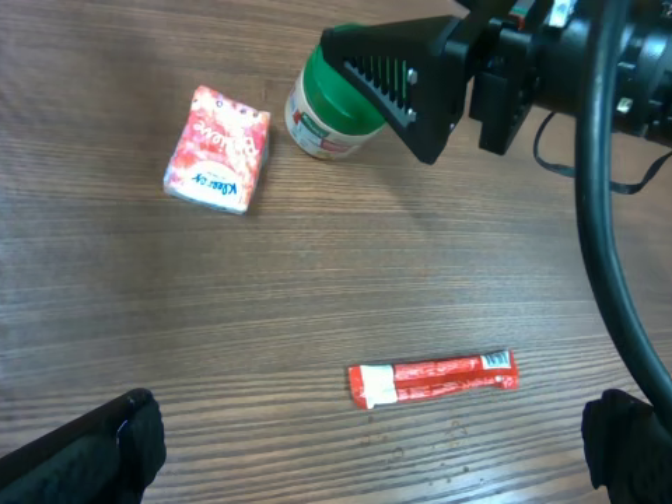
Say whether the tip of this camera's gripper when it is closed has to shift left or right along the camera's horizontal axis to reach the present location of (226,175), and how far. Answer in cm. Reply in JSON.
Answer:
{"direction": "left", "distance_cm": 8.0}

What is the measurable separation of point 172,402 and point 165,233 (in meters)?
0.113

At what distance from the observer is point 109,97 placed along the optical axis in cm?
32.1

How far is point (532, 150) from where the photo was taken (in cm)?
43.4

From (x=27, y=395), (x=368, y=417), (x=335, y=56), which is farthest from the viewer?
(x=368, y=417)

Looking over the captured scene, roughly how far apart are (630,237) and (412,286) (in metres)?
0.276

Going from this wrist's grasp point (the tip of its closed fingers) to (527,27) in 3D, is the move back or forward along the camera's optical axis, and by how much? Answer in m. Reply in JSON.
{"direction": "forward", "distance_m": 0.076}

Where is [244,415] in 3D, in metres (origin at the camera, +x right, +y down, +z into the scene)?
(-0.063, 0.113, 0.322)

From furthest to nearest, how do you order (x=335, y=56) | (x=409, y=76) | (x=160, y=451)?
(x=335, y=56), (x=409, y=76), (x=160, y=451)

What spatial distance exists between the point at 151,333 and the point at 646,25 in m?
0.318

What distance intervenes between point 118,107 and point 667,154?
564 millimetres

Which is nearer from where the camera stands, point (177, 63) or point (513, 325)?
point (177, 63)

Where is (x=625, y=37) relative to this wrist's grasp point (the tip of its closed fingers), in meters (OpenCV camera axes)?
(0.108, -0.121, 0.077)

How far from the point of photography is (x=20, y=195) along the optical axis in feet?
0.978

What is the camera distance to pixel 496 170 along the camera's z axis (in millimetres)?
416

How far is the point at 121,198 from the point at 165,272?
0.187 ft

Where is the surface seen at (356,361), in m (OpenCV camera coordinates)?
(0.017, 0.085, 0.351)

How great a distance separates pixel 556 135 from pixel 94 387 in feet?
1.492

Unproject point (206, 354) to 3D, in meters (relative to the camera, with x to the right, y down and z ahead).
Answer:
(-0.087, 0.070, 0.319)

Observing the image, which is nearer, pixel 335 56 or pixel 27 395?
pixel 335 56

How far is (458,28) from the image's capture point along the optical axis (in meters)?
0.173

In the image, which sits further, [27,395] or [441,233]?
[441,233]

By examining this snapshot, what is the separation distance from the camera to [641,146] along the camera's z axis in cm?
48.7

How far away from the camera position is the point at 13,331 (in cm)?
28.8

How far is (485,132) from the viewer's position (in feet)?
0.692

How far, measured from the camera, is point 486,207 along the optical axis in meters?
0.407

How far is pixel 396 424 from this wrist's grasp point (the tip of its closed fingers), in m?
0.283
